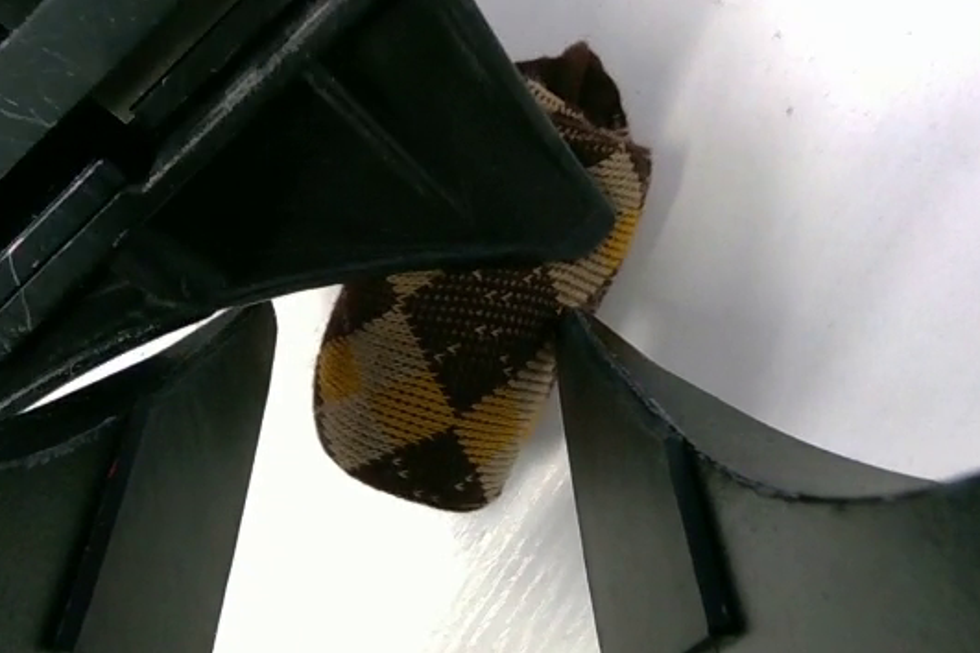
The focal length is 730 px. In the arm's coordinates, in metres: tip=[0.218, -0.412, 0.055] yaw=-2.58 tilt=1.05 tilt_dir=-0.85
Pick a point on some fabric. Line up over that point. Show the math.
Fabric: at (436, 358)
Going straight down, the gripper lands at: (415, 319)
Error right in the picture ≈ 0.008 m
Error up in the picture ≈ -0.008 m
Picture right, in the arm's axes = (cos(yaw), sin(yaw)) = (cos(-2.58), sin(-2.58)) = (-0.846, -0.533)
Picture up, in the arm's axes = (-sin(yaw), cos(yaw)) = (0.533, -0.846)
Move = error right × picture right + error up × picture up = 0.008 × (-0.846, -0.533) + (-0.008) × (0.533, -0.846) = (-0.011, 0.003) m
Target = tip + move = (0.218, -0.412) + (-0.011, 0.003) = (0.207, -0.409) m
Length of the move = √((-0.011)² + 0.003²) = 0.011 m
Lined up before the move (within 0.02 m)? 0.011 < 0.02, so yes
